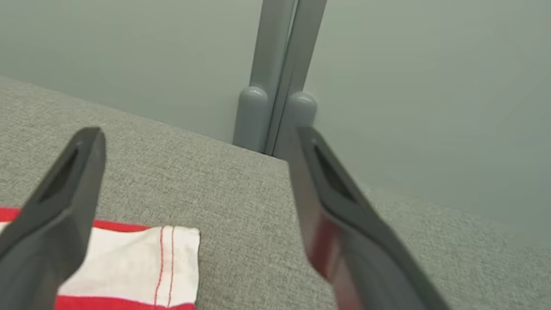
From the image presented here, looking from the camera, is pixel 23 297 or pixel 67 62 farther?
pixel 67 62

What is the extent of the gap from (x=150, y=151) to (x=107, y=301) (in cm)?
13.0

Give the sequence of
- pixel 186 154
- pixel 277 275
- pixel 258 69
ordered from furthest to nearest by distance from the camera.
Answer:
pixel 258 69
pixel 186 154
pixel 277 275

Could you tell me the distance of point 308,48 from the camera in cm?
56.3

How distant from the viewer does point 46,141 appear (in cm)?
27.5

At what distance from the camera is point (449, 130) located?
0.590 metres

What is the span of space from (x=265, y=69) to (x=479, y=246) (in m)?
0.349

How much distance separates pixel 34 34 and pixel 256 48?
340 mm

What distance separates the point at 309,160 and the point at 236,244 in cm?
15.7

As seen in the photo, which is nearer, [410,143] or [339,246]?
[339,246]

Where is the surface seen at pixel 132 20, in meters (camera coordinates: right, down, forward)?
(-0.183, -0.176, 0.573)

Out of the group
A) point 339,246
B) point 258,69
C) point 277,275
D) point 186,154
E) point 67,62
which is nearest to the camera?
point 339,246

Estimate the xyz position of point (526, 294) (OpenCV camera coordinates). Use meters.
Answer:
(0.124, 0.069, 0.269)

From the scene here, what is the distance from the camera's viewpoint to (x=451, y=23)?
0.515 m

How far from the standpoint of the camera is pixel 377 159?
63.8cm

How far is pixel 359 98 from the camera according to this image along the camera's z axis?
23.24 inches

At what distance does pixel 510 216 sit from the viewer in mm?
639

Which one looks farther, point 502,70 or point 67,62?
point 67,62

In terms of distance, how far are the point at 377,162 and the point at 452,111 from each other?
0.112m

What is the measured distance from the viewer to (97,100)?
66.5cm

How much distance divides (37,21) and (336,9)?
0.418m

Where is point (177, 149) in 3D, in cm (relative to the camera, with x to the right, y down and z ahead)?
(-6.4, -0.3, 30.7)

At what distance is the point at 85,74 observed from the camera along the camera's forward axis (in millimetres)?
643
